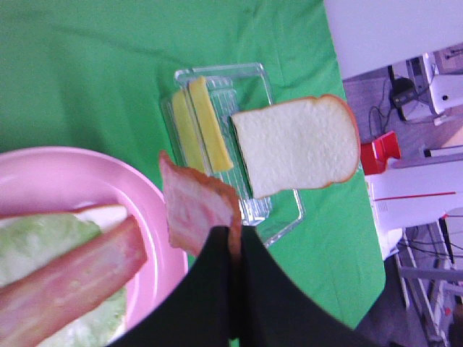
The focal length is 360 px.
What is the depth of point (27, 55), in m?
0.280
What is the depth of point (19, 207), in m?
0.246
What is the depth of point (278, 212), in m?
0.466
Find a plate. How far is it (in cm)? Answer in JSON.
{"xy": [42, 178], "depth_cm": 25.7}
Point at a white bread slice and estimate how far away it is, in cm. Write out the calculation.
Pixel: (299, 144)
Edge pixels: (243, 158), (357, 132)
Span in pixels = sqrt((357 - 243)^2 + (158 - 132)^2) = 117 px
Physical span: about 13.3 cm
Depth = focal length * physical span / span in pixels = 360 * 13.3 / 117 = 40.9 cm
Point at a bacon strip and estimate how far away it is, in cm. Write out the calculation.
Pixel: (66, 288)
Edge pixels: (54, 259), (84, 313)
Span in pixels = sqrt((84 - 54)^2 + (313 - 259)^2) = 62 px
Physical span: about 4.1 cm
Depth = focal length * physical span / span in pixels = 360 * 4.1 / 62 = 23.8 cm
